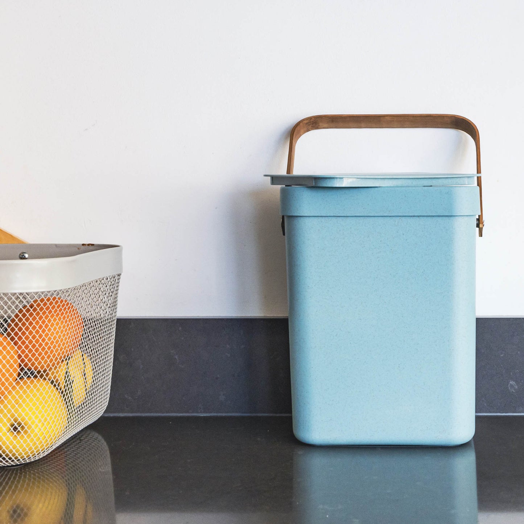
In this picture, how far from the camera is the bin lid (inches)?
31.8 inches
How far from the camera would you say the bamboo handle at (388, 123) is (inches)?
36.1 inches
How far does the camera sit from the orange at (45, 332) (inches)?
31.4 inches
In this picture, how far from the camera is the spot at pixel (135, 44) (inches)?
36.7 inches
depth of the yellow fruit at (73, 377)
Measure in inches.
32.9 inches
Distance of the spot at pixel (33, 19) from the lens (inches)?
37.0 inches
